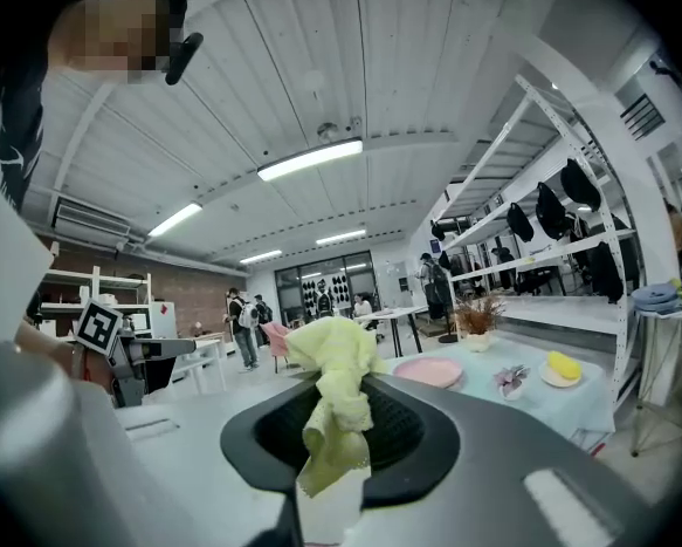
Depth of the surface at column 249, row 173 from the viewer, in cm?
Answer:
208.2 cm
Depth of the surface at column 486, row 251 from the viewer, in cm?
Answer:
515.0 cm
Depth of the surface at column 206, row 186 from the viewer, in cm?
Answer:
202.2 cm
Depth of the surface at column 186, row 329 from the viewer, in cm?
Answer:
319.6 cm
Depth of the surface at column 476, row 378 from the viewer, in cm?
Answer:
43.5 cm
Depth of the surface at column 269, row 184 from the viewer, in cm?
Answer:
240.1 cm
